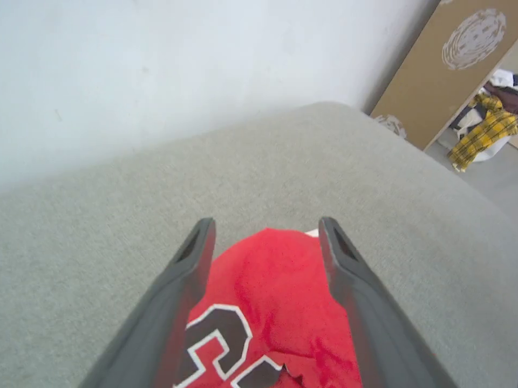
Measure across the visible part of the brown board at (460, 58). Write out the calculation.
Actual size ≈ 23.8 cm
Endpoints: (423, 29), (485, 79)
Size in the image = √((485 − 423)² + (79 − 29)²) = 80 px
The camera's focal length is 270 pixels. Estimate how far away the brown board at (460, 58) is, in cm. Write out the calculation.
Distance = focal length × actual size / size in the image = 270 × 23.8 / 80 = 80.3 cm
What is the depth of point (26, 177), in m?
0.366
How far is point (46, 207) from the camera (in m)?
0.250
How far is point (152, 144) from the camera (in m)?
0.488
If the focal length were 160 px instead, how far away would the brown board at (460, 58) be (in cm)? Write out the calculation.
Distance = focal length × actual size / size in the image = 160 × 23.8 / 80 = 47.6 cm
